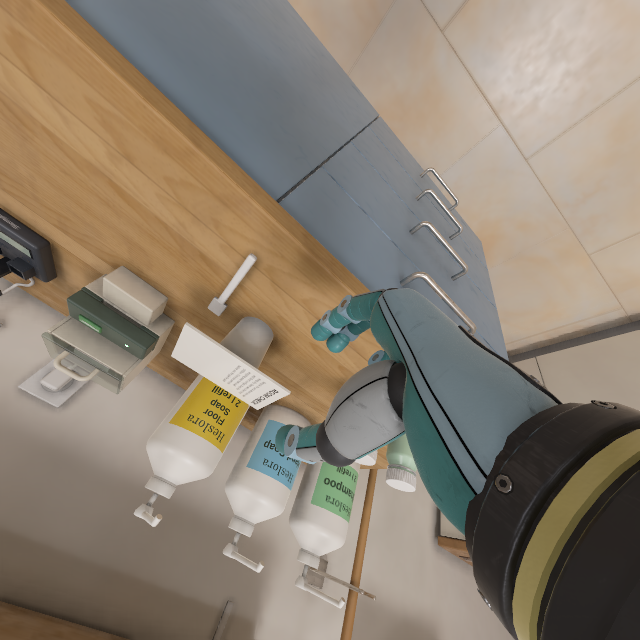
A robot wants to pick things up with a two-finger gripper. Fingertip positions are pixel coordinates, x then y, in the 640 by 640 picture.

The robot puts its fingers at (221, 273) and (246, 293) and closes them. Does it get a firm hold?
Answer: Yes

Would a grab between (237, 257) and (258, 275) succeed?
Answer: No

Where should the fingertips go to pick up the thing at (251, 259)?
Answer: [[221, 279], [240, 295]]

